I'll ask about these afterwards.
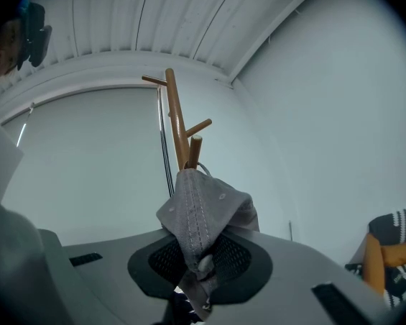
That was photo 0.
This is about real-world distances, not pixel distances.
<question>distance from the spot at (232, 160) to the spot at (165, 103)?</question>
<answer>About 0.720 m</answer>
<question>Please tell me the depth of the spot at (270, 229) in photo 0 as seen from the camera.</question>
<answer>About 0.723 m</answer>
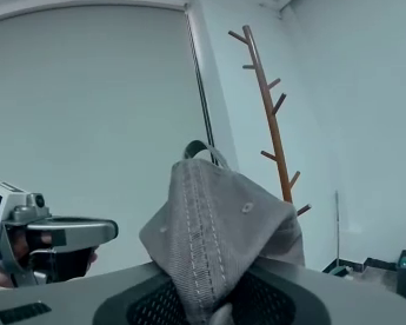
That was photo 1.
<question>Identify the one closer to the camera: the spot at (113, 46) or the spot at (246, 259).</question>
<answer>The spot at (246, 259)</answer>
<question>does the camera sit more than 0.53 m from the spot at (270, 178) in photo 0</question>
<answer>Yes</answer>
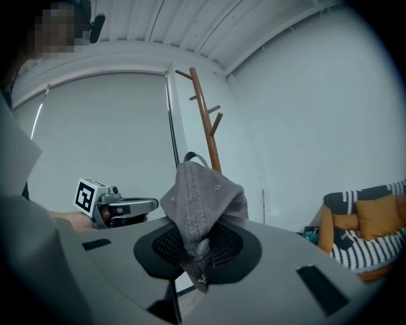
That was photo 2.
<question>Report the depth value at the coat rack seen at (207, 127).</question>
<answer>About 0.354 m</answer>
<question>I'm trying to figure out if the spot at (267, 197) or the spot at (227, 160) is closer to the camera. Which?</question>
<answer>The spot at (227, 160)</answer>
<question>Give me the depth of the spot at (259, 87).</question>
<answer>About 0.969 m</answer>
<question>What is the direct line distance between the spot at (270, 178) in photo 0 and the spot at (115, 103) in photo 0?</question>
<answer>About 1.652 m</answer>
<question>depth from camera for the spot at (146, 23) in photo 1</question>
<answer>About 1.090 m</answer>
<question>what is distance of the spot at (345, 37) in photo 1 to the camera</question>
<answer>About 0.967 m</answer>
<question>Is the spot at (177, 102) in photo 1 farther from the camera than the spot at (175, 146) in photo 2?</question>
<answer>Yes</answer>
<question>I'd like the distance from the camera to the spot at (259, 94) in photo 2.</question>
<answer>About 0.999 m</answer>
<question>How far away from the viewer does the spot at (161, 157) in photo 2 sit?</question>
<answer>About 0.839 m</answer>
